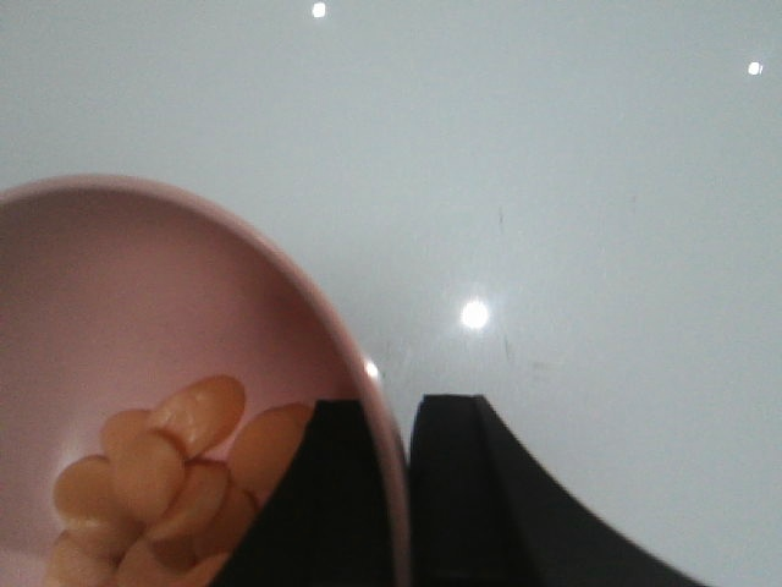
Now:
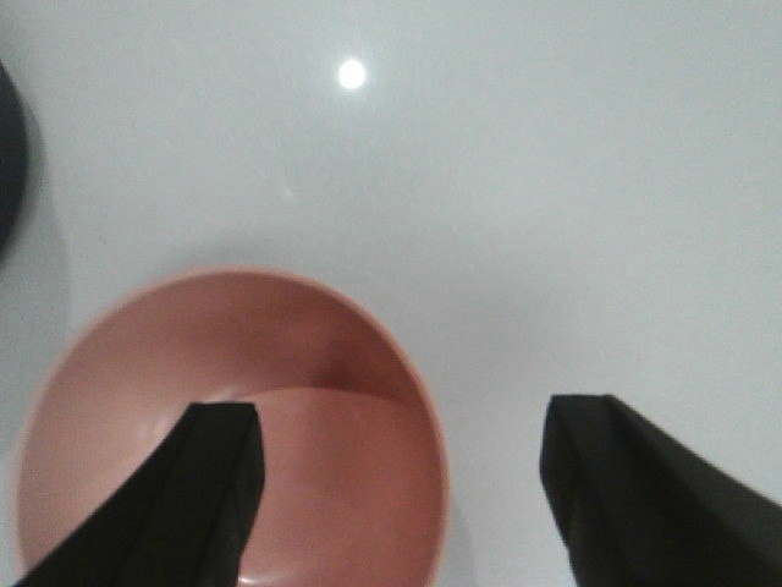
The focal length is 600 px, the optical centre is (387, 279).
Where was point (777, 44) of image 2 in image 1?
out of view
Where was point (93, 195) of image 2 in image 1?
out of view
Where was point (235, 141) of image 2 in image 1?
out of view
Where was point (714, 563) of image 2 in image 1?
on the gripper
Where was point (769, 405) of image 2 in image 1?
out of view
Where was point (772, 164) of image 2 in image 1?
out of view
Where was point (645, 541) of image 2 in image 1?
on the gripper
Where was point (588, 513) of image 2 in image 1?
on the gripper
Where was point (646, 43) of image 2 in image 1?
out of view
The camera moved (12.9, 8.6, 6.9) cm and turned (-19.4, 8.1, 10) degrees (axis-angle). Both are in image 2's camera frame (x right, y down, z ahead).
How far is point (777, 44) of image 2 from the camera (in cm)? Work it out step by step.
Match in image 1: out of view, so can't triangulate
Depth ≈ 24.6 cm
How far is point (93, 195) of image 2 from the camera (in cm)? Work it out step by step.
Match in image 1: out of view, so can't triangulate
Depth ≈ 25.8 cm
